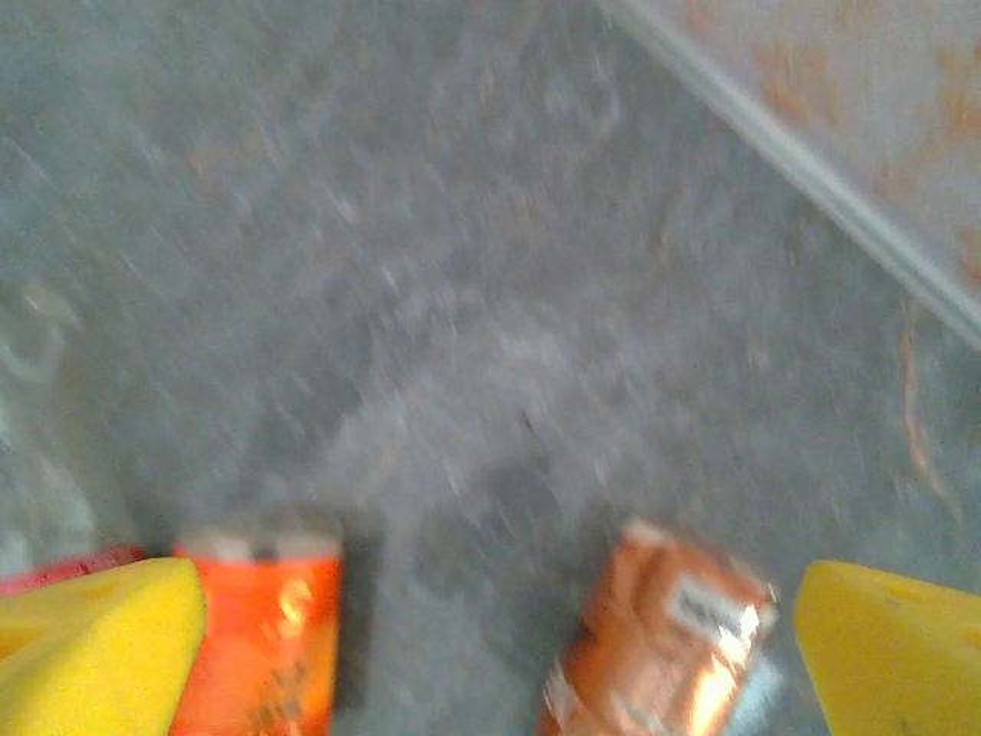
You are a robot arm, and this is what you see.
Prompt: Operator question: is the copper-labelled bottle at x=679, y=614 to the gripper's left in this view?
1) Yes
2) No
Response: 2

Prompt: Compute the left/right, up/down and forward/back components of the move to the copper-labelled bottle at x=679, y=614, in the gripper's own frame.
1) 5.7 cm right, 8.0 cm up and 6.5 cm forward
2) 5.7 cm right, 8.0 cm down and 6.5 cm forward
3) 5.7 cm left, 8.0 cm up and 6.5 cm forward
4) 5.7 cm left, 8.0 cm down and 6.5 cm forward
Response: 2

